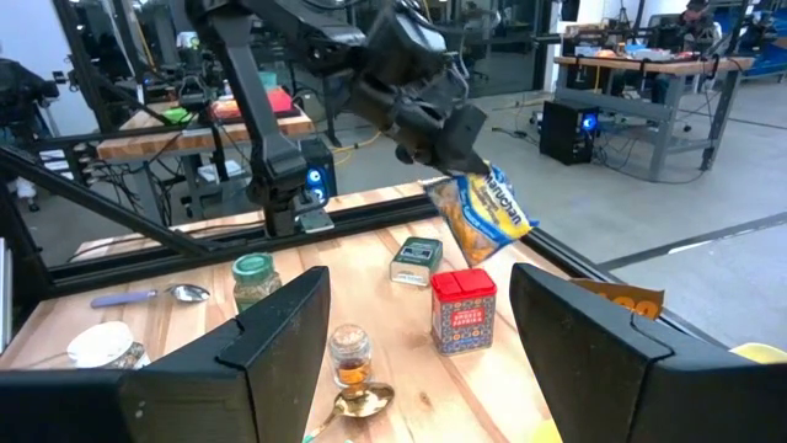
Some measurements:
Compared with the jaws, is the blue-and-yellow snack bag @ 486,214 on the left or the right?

right

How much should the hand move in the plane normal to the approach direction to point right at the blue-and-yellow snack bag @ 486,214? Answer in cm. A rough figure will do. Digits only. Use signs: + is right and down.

(11, 11)

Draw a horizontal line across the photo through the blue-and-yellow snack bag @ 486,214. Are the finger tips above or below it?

below

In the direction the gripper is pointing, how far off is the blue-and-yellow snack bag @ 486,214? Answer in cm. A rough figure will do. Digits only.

37

